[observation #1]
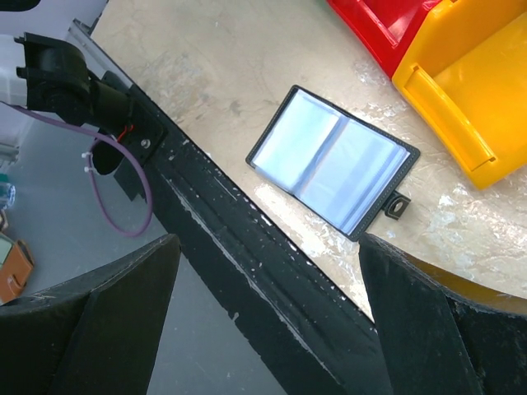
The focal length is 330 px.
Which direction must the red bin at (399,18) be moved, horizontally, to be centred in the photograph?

left

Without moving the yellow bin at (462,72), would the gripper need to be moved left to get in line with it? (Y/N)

N

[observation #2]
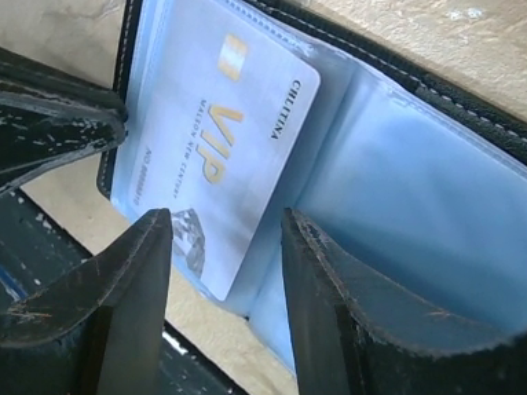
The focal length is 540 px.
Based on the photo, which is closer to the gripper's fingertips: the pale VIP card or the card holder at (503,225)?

pale VIP card

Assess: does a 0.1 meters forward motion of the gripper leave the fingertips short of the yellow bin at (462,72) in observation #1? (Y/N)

Y

